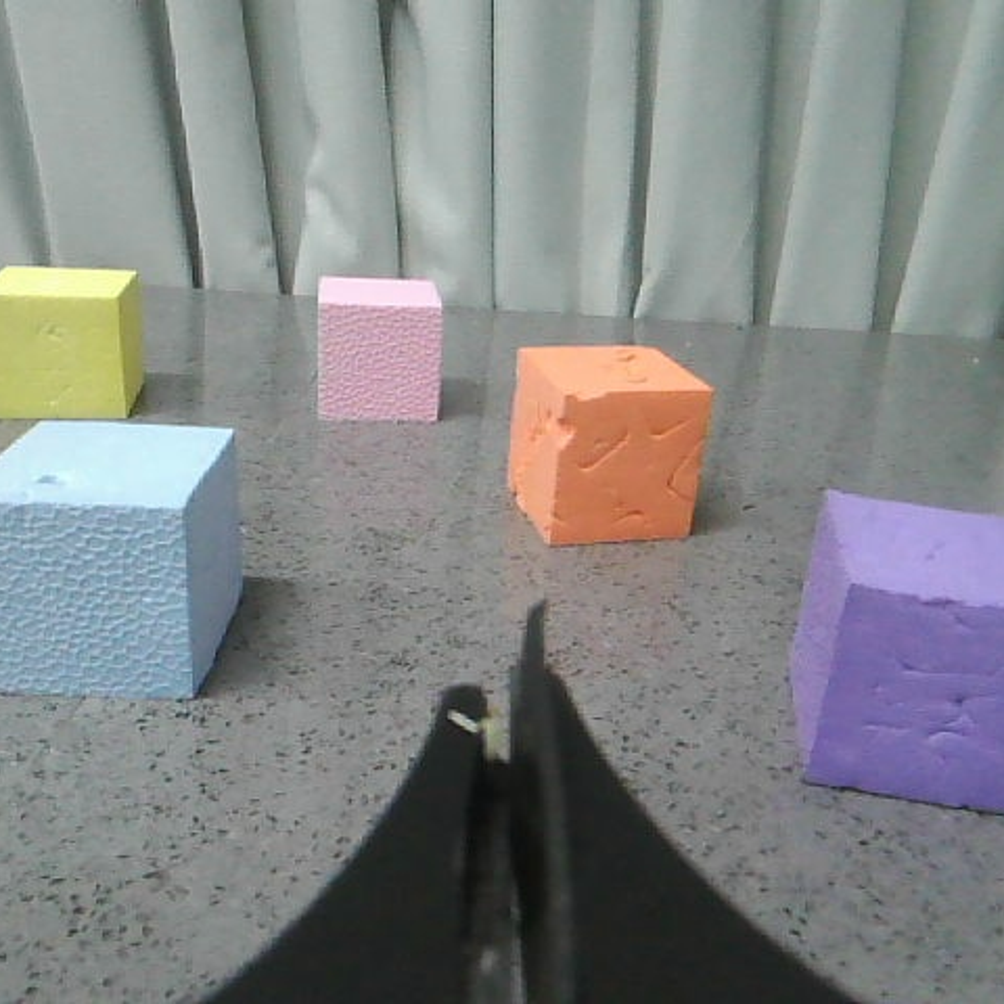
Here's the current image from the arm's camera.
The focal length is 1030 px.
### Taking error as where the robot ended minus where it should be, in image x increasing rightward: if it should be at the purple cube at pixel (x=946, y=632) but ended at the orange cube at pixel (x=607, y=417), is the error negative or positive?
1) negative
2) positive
1

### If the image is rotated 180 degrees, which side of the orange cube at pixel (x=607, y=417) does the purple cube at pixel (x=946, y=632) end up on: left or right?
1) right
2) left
2

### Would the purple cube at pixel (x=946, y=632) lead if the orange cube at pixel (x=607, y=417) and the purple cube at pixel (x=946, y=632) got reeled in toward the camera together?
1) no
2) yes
2

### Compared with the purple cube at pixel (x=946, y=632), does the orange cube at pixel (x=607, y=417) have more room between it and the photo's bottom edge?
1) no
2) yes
2

